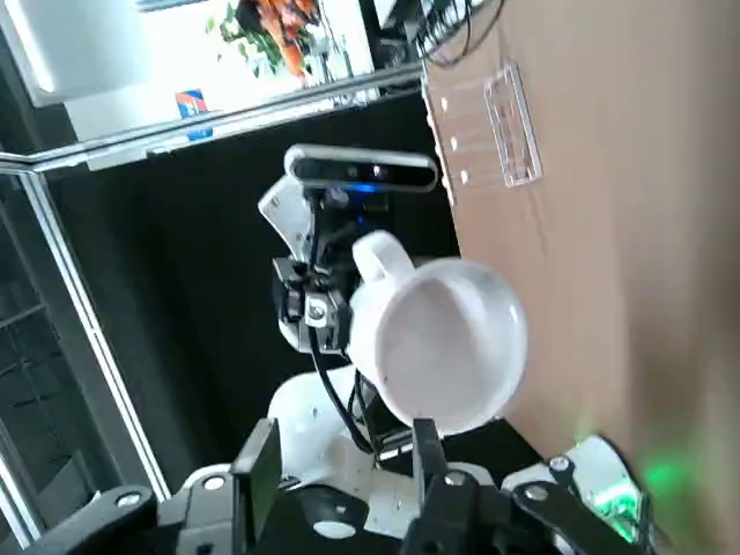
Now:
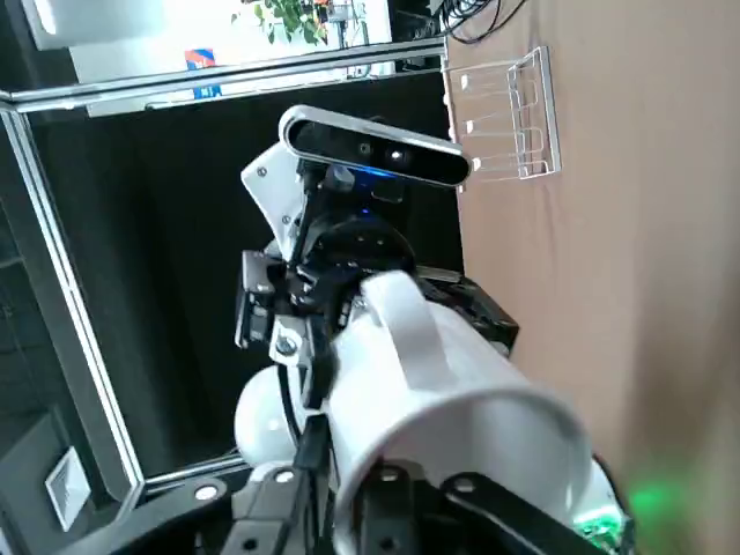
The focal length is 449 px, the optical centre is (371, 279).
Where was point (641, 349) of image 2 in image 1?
[634, 333]
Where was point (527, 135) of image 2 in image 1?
[509, 146]
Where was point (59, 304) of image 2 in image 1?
[84, 348]
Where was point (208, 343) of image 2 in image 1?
[227, 372]
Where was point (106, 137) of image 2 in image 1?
[116, 186]
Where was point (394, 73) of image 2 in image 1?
[379, 98]
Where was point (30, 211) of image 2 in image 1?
[51, 261]
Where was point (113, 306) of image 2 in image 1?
[135, 345]
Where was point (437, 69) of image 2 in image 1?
[418, 91]
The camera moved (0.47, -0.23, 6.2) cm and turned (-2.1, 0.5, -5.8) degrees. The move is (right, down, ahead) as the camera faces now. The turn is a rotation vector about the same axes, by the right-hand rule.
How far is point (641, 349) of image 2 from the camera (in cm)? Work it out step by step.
In image 1: (634, 333)
Lens distortion: small
Corrected for the turn = (634, 333) rotated by (2.1, -0.5, 5.8) degrees = (622, 342)
Parallax in x = 622 - 641 = -19 px
Pixels from centre = 622 - 371 = 251 px
Depth = (focal length · move right - pixels from centre · move ahead) / parallax = (449 · 0.47 - 251 · 6.2) / (-19) = (211.03 - 1556.2) / (-19) = -1345.17 / (-19) = 70.8 cm
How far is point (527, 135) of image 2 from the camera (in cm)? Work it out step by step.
In image 1: (509, 146)
Lens distortion: small
Corrected for the turn = (509, 146) rotated by (2.1, -0.5, 5.8) degrees = (520, 143)
Parallax in y = 143 - 135 = 8 px, too small to triangulate
Estimated depth ≈ 91.2 cm
